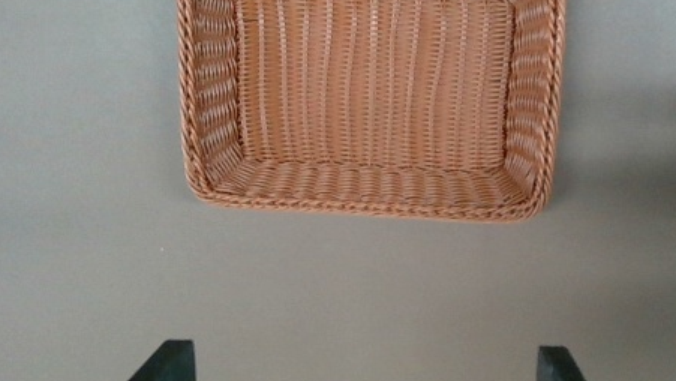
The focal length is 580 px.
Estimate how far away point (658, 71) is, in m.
0.579
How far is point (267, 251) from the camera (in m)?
0.624
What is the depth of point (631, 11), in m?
0.569
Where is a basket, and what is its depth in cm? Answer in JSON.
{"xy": [363, 77], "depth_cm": 58.5}
